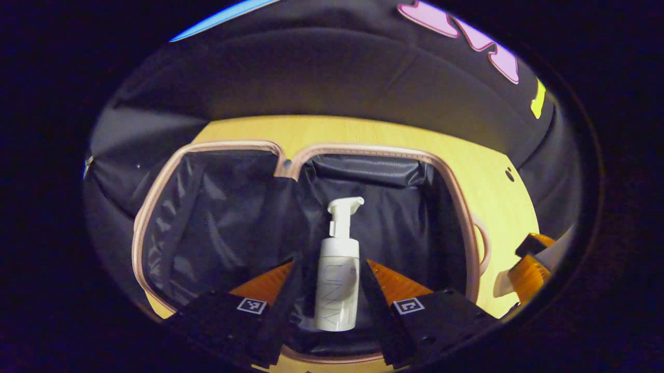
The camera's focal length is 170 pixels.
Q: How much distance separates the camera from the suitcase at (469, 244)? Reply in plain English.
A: Seen from the camera, the suitcase at (469, 244) lies at a depth of 0.138m.
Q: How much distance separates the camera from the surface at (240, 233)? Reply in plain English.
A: Seen from the camera, the surface at (240, 233) lies at a depth of 0.167m.
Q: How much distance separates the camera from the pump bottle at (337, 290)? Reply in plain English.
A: Seen from the camera, the pump bottle at (337, 290) lies at a depth of 0.135m.
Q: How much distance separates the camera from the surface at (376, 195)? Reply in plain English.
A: Seen from the camera, the surface at (376, 195) lies at a depth of 0.246m.
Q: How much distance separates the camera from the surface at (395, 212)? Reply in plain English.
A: Seen from the camera, the surface at (395, 212) lies at a depth of 0.234m.
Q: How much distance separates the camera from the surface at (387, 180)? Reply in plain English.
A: Seen from the camera, the surface at (387, 180) lies at a depth of 0.241m.
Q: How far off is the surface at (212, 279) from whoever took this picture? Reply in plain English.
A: The photo places the surface at (212, 279) at a depth of 0.127m.
